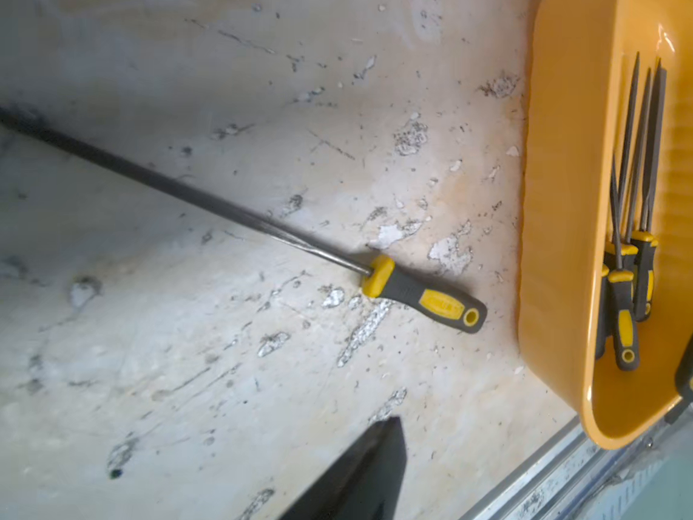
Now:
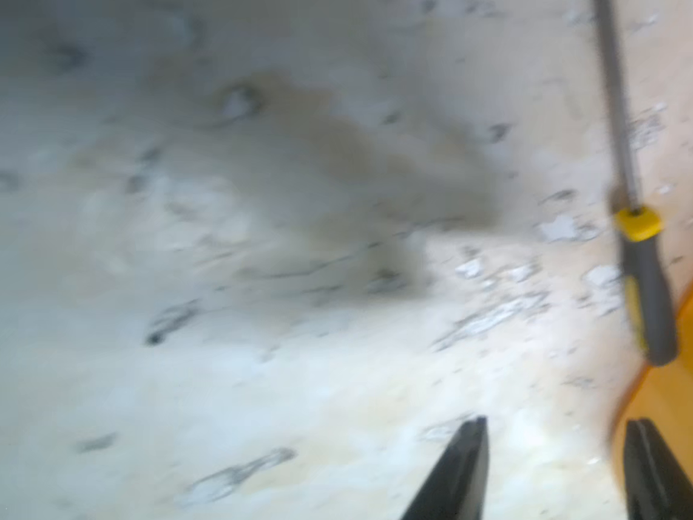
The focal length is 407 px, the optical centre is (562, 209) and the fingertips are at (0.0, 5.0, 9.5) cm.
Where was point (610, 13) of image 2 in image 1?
[334, 78]
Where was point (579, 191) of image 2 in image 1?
[388, 204]
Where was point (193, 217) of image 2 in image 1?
[94, 381]
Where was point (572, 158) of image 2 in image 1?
[367, 186]
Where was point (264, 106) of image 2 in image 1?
[101, 283]
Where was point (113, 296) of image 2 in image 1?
[65, 463]
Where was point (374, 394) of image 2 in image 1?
[312, 418]
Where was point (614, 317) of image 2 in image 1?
[471, 270]
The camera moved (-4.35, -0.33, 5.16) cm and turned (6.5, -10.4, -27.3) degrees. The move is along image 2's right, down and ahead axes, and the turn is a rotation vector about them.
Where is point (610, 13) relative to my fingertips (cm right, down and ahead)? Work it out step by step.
Same point in image 1: (334, 78)
Lens distortion: small
With the camera's turn undone = (334, 78) rotated by (-6.5, 10.4, 27.3) degrees = (492, 69)
Shift in x = 492 - 610 = -118 px
Pixels from centre = 492 - 562 = -70 px
Depth = (focal length * move right - pixels from centre * move ahead) / shift = (407 * (-4.35) - (-70) * 5.16) / (-118) = (-1770.45 - (-361.2)) / (-118) = -1409.25 / (-118) = 11.9 cm
Right of the camera ~ 1.4 cm
Down from the camera ~ -5.4 cm
Offset = (right, down, depth) - fingertips = (1.4, -5.4, 11.9) - (0.0, 5.0, 9.5) = (1.4, -10.4, 2.4) cm
Would closing now pinch that exact spot? no
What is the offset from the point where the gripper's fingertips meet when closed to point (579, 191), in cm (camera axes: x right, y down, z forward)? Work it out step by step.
Same point in image 1: (388, 204)
Lens distortion: small
With the camera's turn undone = (388, 204) rotated by (-6.5, 10.4, 27.3) degrees = (478, 190)
Shift in x = 478 - 579 = -101 px
Pixels from centre = 478 - 562 = -84 px
Depth = (focal length * move right - pixels from centre * move ahead) / shift = (407 * (-4.35) - (-84) * 5.16) / (-101) = (-1770.45 - (-433.44)) / (-101) = -1337.01 / (-101) = 13.2 cm
Right of the camera = (x - centre x) * depth / focal length = (579 - 562) * 13.2 / 407 = 0.6 cm
Down from the camera = (y - centre y) * depth / focal length = (191 - 209) * 13.2 / 407 = -0.6 cm
Offset = (right, down, depth) - fingertips = (0.6, -0.6, 13.2) - (0.0, 5.0, 9.5) = (0.6, -5.6, 3.7) cm
Would closing now pinch that exact spot? no
